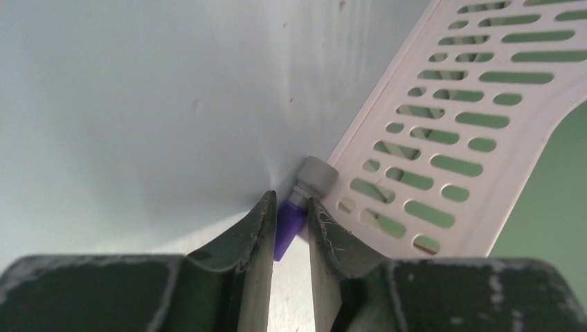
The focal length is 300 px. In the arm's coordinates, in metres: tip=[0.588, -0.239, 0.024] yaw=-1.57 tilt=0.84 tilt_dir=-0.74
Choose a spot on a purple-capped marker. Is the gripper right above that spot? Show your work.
Purple-capped marker: at (316, 174)
Going straight down, the gripper lands at: (291, 202)
Gap right in the image ≈ 0.014 m
Gap up in the image ≈ 0.013 m
Image right, in the arm's axes = (cos(yaw), sin(yaw)) = (cos(-1.57), sin(-1.57)) = (0.001, -1.000)
Image up, in the arm's axes = (-sin(yaw), cos(yaw)) = (1.000, 0.001)
Move = gap right * image right + gap up * image up = 0.014 * (0.001, -1.000) + 0.013 * (1.000, 0.001) = (0.013, -0.014) m
Goal = tip + move = (0.588, -0.239) + (0.013, -0.014) = (0.601, -0.253) m
Length of the move = sqrt(0.013^2 + (-0.014)^2) = 0.019 m
Lined up (within 0.02 m)? 0.019 < 0.02, so yes
